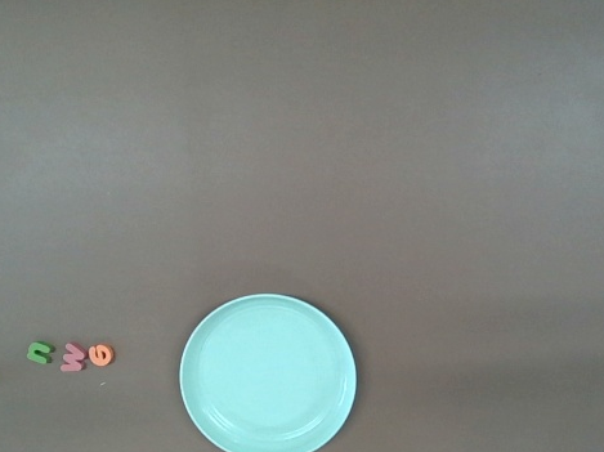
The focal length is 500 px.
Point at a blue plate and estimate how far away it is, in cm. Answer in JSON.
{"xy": [265, 371], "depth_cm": 57.9}
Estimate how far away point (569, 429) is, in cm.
57.9
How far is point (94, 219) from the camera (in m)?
0.560
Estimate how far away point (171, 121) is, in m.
0.537
